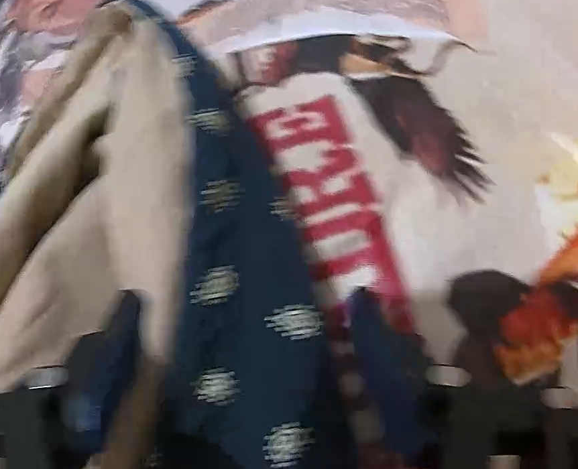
[request] Using depth, how far is the surface at (136, 386) from the surface at (347, 5)? Measure in centimetres. Tell me briefly.
[reply] I'd say 19.0 centimeters.
[request] Tell me the distance between the surface at (165, 237) and the surface at (255, 191). Measure in centimetres. Tell me briefly.
[reply] About 3.0 centimeters.
[request] Is the surface at (568, 277) farther from the camera than the surface at (347, 5), or is it the other way around? Tell me briefly.
[reply] My answer is the surface at (347, 5).
[request] how far away is the surface at (255, 191) from the camera in this shot
Measure in centimetres. Tell me briefly.
[reply] Maybe 11.9 centimeters.
